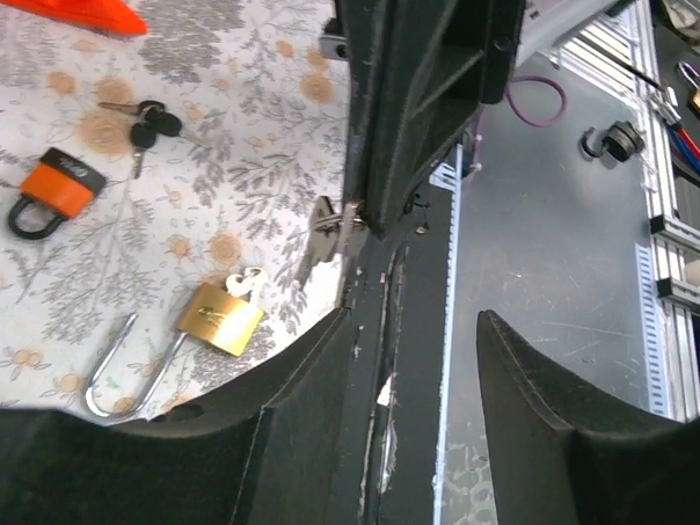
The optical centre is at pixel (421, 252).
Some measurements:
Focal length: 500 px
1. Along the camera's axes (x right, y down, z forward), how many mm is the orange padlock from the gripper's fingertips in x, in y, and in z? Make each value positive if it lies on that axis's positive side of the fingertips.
(-279, -70, 237)
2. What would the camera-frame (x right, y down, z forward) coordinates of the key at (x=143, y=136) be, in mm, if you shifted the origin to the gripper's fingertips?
(-248, -123, 297)
